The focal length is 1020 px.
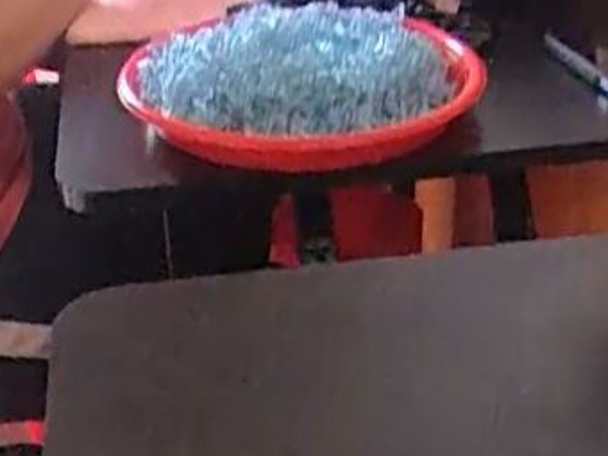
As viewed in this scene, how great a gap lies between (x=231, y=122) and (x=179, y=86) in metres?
0.053

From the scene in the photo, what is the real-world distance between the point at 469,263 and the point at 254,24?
0.280 metres

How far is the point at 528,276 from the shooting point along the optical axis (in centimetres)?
50.3

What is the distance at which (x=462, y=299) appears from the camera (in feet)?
1.659

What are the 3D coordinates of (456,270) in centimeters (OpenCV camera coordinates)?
(7.7, 2.2, 51.0)

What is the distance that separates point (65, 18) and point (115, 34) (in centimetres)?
6.0

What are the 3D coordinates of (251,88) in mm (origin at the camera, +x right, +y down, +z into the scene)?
(-33, -86, 630)

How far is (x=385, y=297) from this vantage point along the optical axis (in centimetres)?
51.5

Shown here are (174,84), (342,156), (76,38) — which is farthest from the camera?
(76,38)

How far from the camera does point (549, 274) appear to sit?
49.8 cm

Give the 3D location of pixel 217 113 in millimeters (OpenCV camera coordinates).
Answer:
(-55, -72, 644)

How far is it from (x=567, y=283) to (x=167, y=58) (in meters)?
0.343

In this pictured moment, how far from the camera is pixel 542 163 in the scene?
687 millimetres

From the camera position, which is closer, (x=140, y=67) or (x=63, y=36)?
(x=140, y=67)

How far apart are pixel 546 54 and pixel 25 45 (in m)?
0.428

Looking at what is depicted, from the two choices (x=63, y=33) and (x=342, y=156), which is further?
(x=63, y=33)

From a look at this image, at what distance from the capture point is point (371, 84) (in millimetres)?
650

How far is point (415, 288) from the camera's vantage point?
510 mm

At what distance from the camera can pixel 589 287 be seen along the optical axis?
0.486 meters

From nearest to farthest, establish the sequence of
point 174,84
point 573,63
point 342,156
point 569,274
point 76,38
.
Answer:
1. point 569,274
2. point 342,156
3. point 174,84
4. point 573,63
5. point 76,38

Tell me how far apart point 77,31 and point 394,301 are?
463 mm

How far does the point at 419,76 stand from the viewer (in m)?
0.690

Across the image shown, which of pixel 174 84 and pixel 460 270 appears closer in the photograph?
pixel 460 270
